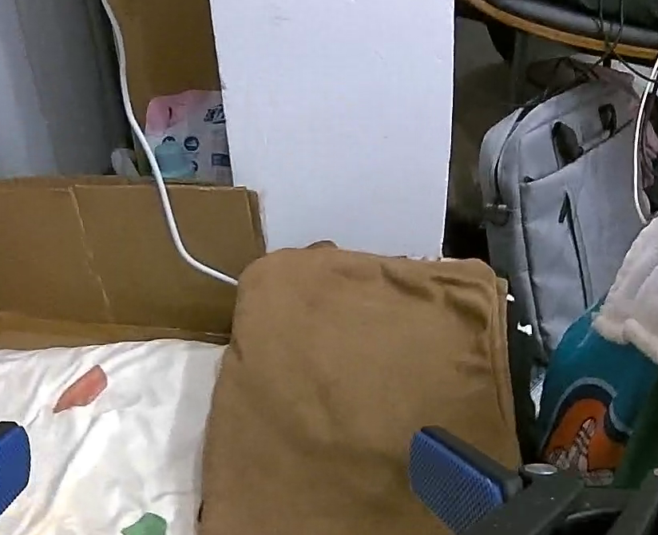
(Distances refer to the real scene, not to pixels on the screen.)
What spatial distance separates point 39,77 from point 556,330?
0.784 m

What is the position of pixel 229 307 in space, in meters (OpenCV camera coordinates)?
(-0.121, 0.048, 0.713)

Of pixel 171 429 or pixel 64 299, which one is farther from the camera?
pixel 64 299

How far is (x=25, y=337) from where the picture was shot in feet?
2.479

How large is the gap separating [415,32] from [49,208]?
477mm

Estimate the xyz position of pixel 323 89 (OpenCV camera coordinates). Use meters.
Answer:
(-0.002, -0.182, 0.590)

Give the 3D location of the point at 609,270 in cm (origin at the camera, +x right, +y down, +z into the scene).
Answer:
(38.3, 0.0, 73.9)

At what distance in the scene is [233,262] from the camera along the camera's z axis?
26.99 inches

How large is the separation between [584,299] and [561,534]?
691 millimetres

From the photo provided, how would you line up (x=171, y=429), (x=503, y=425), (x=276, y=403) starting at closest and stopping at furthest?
(x=503, y=425), (x=276, y=403), (x=171, y=429)

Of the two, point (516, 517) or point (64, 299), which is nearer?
point (516, 517)

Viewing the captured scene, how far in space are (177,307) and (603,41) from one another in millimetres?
627

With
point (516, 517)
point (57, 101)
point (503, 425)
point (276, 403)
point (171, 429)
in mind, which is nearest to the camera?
point (516, 517)

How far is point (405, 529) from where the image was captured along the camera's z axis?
0.416 meters

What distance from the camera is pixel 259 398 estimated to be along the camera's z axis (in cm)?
51.6

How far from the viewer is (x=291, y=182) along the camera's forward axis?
65.3cm

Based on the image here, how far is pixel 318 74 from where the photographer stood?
1.904 ft

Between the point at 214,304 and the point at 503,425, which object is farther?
the point at 214,304

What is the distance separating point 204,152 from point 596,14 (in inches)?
24.47

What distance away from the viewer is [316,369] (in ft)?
1.711

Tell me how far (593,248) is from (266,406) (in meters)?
0.470

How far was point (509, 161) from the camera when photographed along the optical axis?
63.7 centimetres

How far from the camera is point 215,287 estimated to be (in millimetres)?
698
